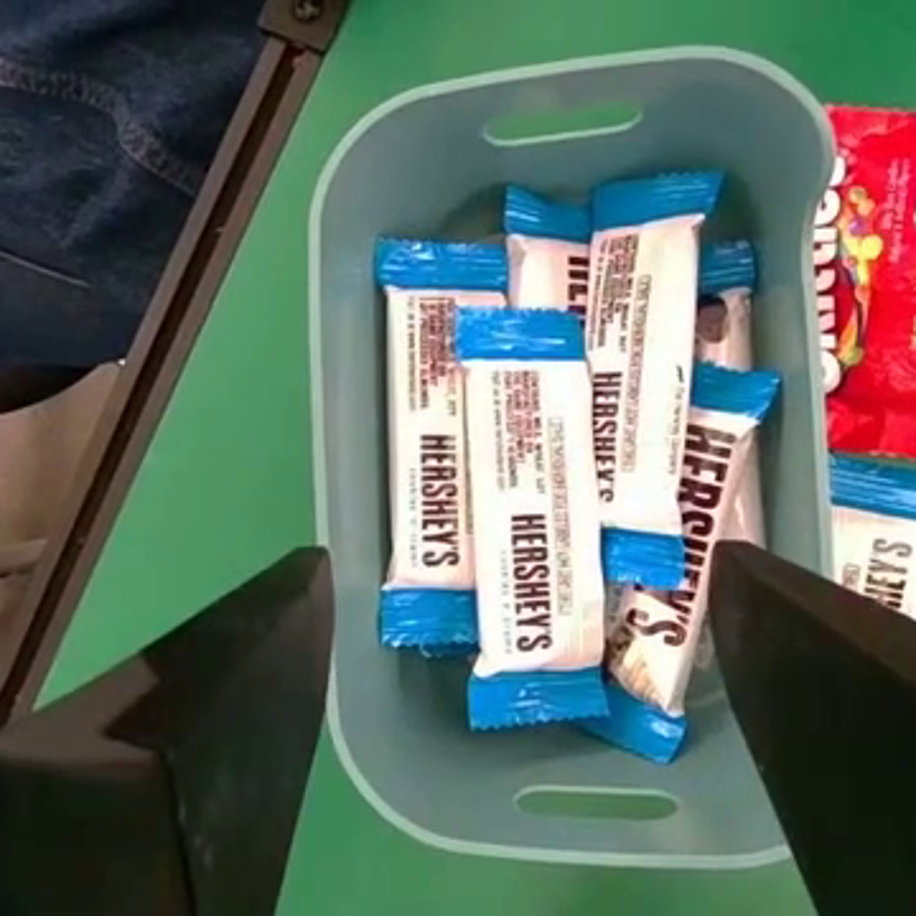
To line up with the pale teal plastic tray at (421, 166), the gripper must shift left.
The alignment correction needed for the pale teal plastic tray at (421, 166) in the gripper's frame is 1.4cm to the left and 5.2cm up.
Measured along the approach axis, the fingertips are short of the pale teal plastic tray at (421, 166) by 10.3cm.
